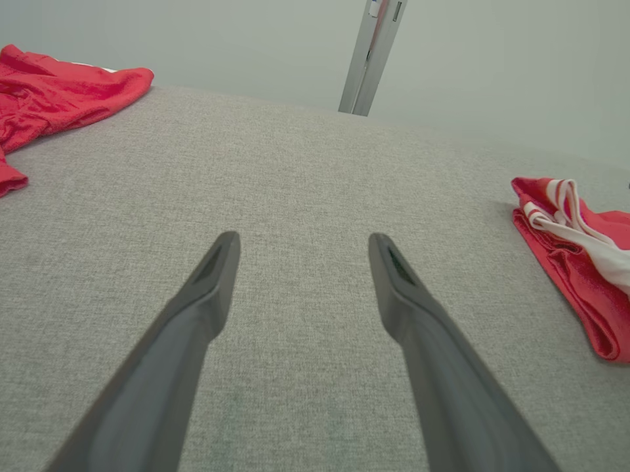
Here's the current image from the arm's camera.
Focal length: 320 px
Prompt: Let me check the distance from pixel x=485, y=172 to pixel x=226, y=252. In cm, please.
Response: 37.1 cm

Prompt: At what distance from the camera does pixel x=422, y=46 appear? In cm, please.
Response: 68.1 cm

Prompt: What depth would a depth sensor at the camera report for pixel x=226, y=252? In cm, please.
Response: 9.0 cm

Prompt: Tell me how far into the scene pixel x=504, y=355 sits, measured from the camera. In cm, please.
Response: 20.6 cm

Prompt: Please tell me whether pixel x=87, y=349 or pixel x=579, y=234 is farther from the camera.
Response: Pixel x=579, y=234

